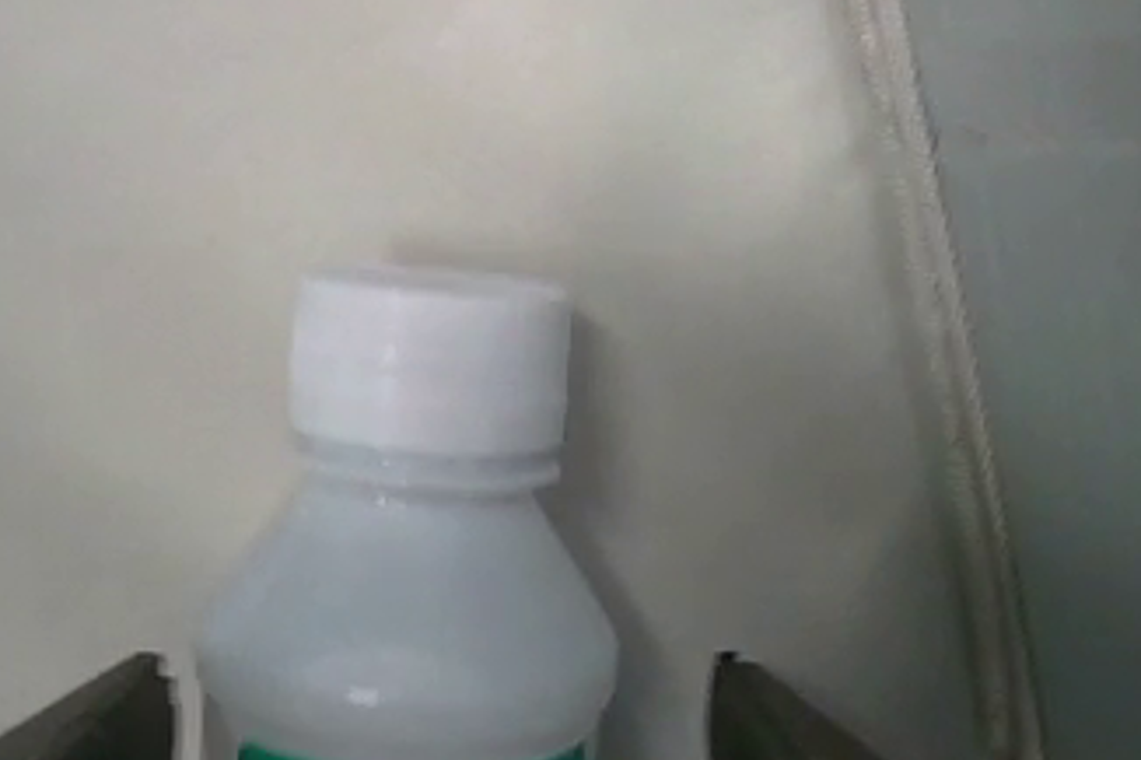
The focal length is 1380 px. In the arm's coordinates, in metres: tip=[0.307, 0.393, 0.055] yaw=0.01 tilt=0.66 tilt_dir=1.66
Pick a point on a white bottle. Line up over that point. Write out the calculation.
White bottle: pixel (411, 649)
Spot straight below the gripper: (441, 688)
Offset right in the image ≈ -0.001 m
Offset up in the image ≈ 0.010 m
Image right, in the arm's axes = (cos(yaw), sin(yaw)) = (cos(0.01), sin(0.01)) = (1.000, 0.010)
Image up, in the arm's axes = (-sin(yaw), cos(yaw)) = (-0.010, 1.000)
Move = offset right × image right + offset up × image up = -0.001 × (1.000, 0.010) + 0.010 × (-0.010, 1.000) = (-0.001, 0.010) m
New position = tip + move = (0.307, 0.393) + (-0.001, 0.010) = (0.306, 0.403) m
Length of the move = √((-0.001)² + 0.010²) = 0.010 m
Lined up to begin with (within 0.02 m)? 0.010 < 0.02, so yes
